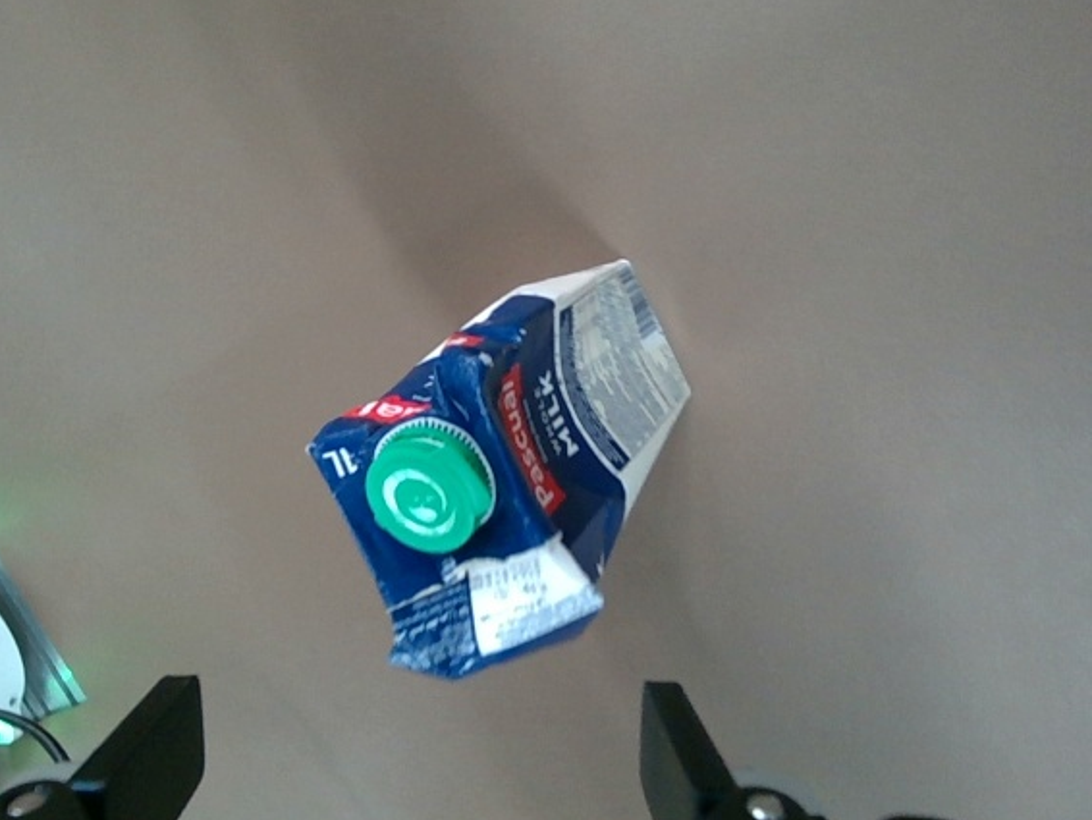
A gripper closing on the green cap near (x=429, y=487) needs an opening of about 3.1 cm.
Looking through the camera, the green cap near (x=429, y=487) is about 17.8 cm away.
